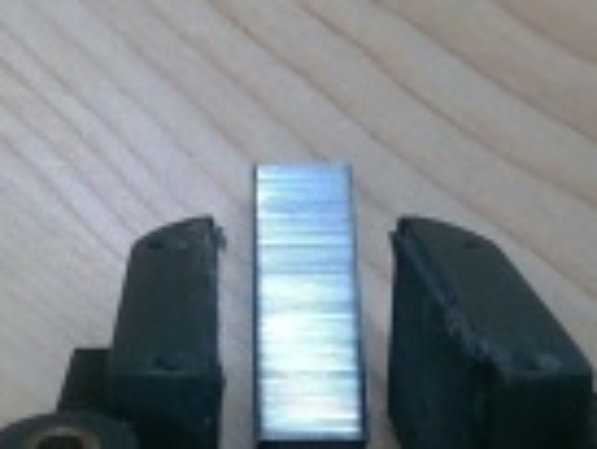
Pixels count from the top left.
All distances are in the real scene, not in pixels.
(1) How distant is the point at (485, 19) from the point at (84, 159)? Round it.
Solution: 0.06 metres
(2) The point at (167, 146) — depth? Round it.
Solution: 0.13 metres
(3) Distance from camera: which is greater, the point at (512, 337) or the point at (485, 19)?
Solution: the point at (485, 19)
